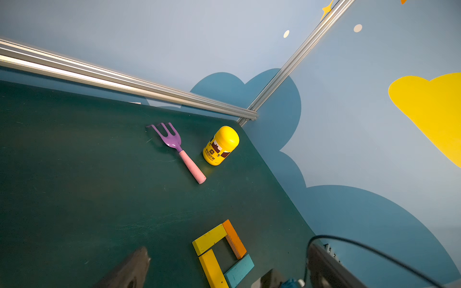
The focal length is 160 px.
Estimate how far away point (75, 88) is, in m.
0.36
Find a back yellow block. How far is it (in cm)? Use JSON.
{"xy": [210, 238], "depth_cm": 35.2}
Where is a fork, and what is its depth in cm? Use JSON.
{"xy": [172, 140], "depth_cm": 43.3}
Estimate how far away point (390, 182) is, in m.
0.56
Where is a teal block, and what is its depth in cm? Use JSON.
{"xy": [237, 272], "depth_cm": 35.1}
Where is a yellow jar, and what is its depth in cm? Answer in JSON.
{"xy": [224, 141], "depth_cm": 45.1}
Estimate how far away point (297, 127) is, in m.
0.72
